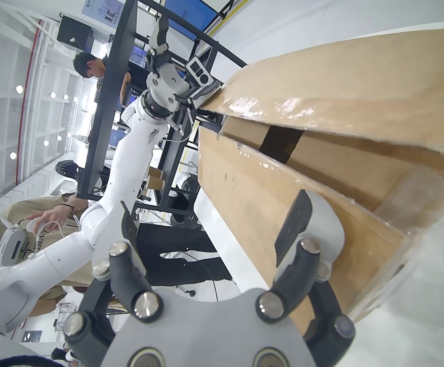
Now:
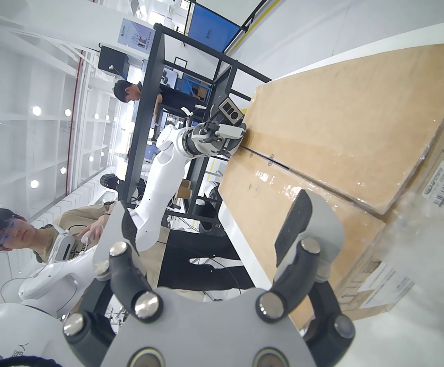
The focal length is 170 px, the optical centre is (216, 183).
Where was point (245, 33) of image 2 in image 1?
[223, 20]
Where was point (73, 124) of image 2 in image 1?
[25, 102]
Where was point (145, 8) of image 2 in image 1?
out of view
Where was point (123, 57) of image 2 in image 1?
[87, 30]
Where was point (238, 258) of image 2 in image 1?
[215, 250]
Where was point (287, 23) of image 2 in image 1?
[268, 13]
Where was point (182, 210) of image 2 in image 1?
[153, 202]
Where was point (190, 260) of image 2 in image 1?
[160, 255]
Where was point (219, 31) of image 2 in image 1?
[195, 14]
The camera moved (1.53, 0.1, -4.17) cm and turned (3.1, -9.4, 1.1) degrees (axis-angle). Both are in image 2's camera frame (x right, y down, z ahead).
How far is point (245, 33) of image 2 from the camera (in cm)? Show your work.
Same point in image 1: (223, 20)
Lens distortion: too large to triangulate
Depth by eye: about 266.1 cm
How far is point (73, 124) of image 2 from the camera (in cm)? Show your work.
Same point in image 1: (25, 102)
Lens distortion: too large to triangulate
Depth by eye: about 420.7 cm
